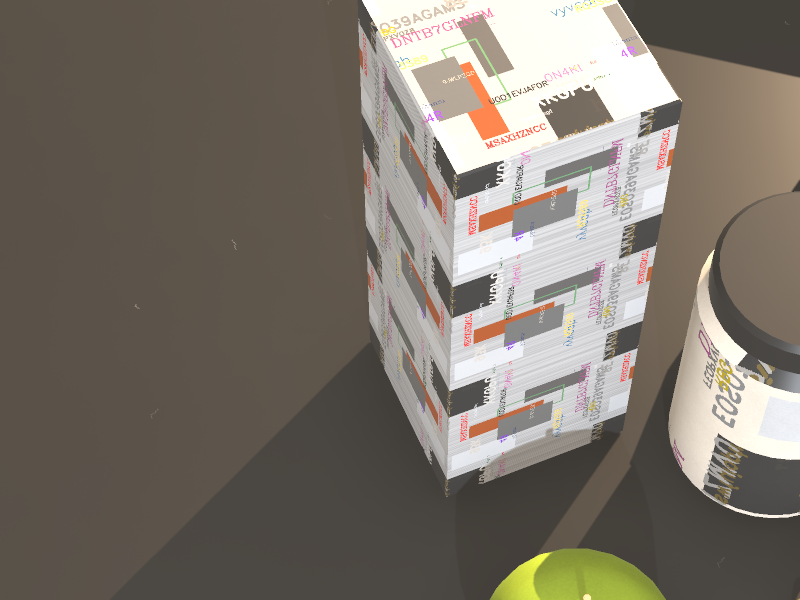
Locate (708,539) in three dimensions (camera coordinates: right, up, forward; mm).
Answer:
(111, -86, 689)

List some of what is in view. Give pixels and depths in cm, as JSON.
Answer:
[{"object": "box", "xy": [510, 220], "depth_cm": 56.6}]

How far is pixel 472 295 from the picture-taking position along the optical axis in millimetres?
592

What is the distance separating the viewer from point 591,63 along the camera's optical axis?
22.05 inches

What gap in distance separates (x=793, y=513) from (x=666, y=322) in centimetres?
9.5

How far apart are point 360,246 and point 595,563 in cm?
19.3

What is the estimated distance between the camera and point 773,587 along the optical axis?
0.678 metres

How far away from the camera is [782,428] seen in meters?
0.634

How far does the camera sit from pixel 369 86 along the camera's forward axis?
23.56 inches

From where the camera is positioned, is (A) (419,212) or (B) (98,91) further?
(B) (98,91)

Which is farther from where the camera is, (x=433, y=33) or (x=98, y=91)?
(x=98, y=91)

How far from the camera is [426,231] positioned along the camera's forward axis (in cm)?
59.1

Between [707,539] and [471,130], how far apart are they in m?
0.216

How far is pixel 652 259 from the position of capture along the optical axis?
619 mm

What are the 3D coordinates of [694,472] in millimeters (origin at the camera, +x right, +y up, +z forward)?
(106, -62, 688)

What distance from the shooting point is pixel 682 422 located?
0.680 m

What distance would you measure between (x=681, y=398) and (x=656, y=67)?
0.515 ft

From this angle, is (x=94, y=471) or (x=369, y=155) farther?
(x=94, y=471)
